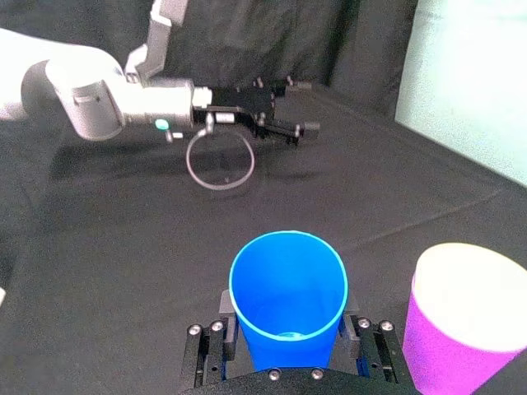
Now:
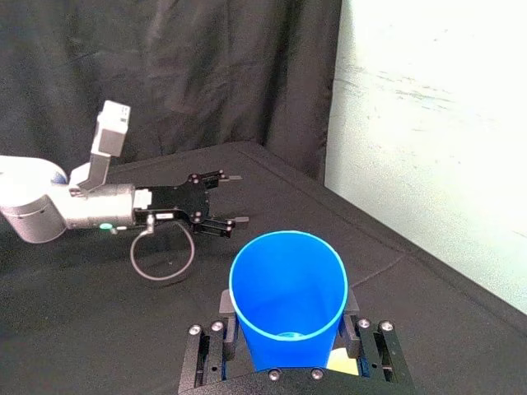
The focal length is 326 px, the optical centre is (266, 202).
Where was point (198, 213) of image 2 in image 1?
[262, 114]
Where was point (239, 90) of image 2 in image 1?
[305, 19]
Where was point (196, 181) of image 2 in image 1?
[261, 85]
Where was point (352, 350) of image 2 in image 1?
on the gripper
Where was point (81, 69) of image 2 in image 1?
out of view
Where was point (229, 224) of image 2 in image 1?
[297, 129]
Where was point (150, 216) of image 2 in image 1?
[209, 115]
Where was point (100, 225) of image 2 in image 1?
[156, 122]
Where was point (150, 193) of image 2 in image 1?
[210, 92]
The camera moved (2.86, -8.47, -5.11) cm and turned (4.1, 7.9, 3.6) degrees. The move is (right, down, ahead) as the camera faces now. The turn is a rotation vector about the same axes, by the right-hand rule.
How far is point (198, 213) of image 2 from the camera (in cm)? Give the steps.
In image 1: (262, 114)
Lens distortion: small
Without the rotation = (262, 114) rotated by (-4.1, -7.9, -3.6) degrees = (212, 140)
Disparity in y = 140 − 213 = -73 px
Pixels from centre = 140 − 202 = -62 px
Depth = (focal length × move down − pixels from centre × move ahead) ÷ disparity = (326 × (-8.47) − (-62) × (-5.11)) ÷ (-73) = (-2761.22 − 316.82) ÷ (-73) = -3078.04 ÷ (-73) = 42.2 cm
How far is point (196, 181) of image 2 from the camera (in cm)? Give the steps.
In image 1: (261, 85)
Lens distortion: small
Without the rotation = (261, 85) rotated by (-4.1, -7.9, -3.6) degrees = (210, 111)
Disparity in y = 111 − 181 = -70 px
Pixels from centre = 111 − 202 = -91 px
Depth = (focal length × move down − pixels from centre × move ahead) ÷ disparity = (326 × (-8.47) − (-91) × (-5.11)) ÷ (-70) = (-2761.22 − 465.01) ÷ (-70) = -3226.23 ÷ (-70) = 46.1 cm
